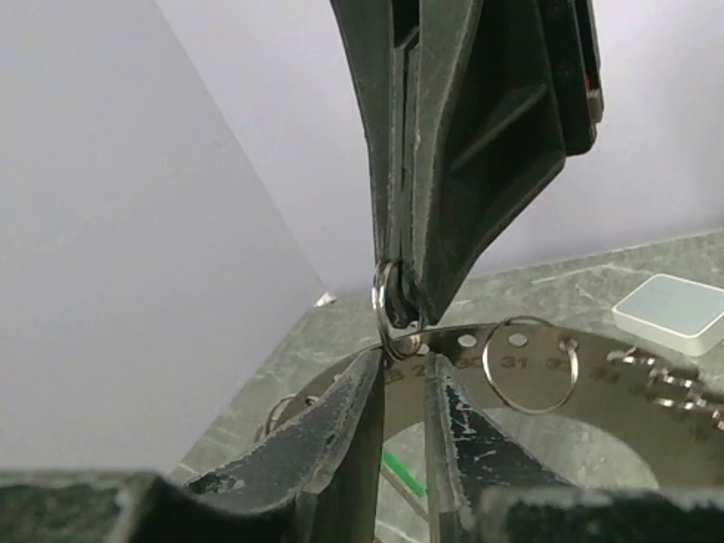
the spot at pixel (324, 278) to the perforated metal disc @ (634, 420) dist:
936 millimetres
depth at the small white box @ (680, 312):
555 millimetres
the spot at pixel (296, 382) ↔ the small white box @ (680, 312) distance:
481 millimetres
closer to camera (the spot at pixel (324, 278) vs the perforated metal disc @ (634, 420)):
the perforated metal disc @ (634, 420)
the spot at pixel (8, 400) distance from lens:
674 millimetres
the spot at pixel (390, 197) camera distance:
150 millimetres
depth reading for the spot at pixel (296, 382):
840 millimetres
